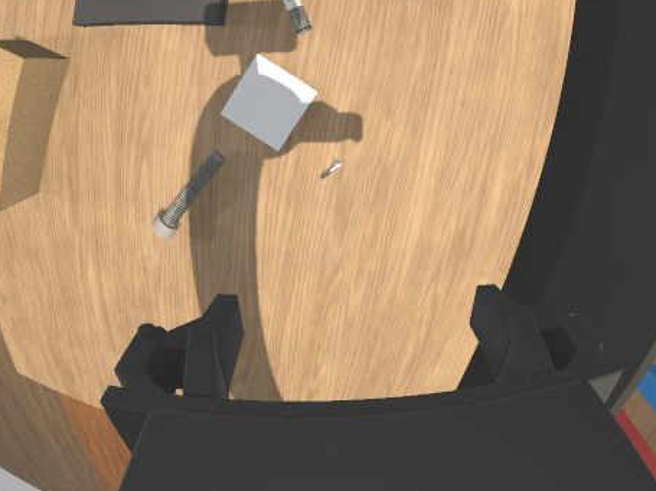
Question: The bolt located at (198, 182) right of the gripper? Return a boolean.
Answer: False

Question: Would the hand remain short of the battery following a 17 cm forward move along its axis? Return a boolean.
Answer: True

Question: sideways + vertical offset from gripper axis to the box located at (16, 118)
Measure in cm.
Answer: Left 30.7 cm; up 6.1 cm.

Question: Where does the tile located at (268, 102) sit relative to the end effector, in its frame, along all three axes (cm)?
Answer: Left 5.8 cm; up 4.6 cm; forward 23.9 cm.

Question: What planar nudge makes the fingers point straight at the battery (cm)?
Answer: Left 3.3 cm; up 13.1 cm.

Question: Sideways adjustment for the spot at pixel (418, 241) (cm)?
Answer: Right 8.4 cm.

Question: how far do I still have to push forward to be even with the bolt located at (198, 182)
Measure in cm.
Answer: Approximately 22.7 cm.

